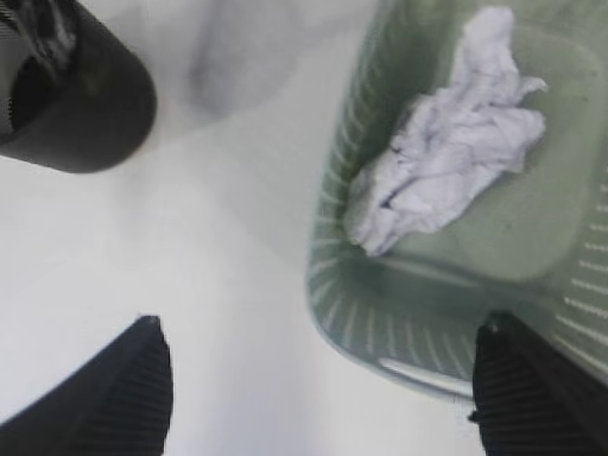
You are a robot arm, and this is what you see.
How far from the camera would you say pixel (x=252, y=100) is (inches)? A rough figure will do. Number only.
13
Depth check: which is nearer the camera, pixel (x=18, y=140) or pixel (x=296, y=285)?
pixel (x=18, y=140)
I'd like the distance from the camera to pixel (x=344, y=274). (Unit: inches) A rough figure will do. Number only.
13
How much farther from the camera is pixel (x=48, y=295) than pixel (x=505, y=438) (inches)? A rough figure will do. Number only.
9
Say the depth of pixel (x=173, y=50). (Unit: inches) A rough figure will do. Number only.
13
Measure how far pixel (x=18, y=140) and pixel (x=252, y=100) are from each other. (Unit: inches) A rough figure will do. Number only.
5
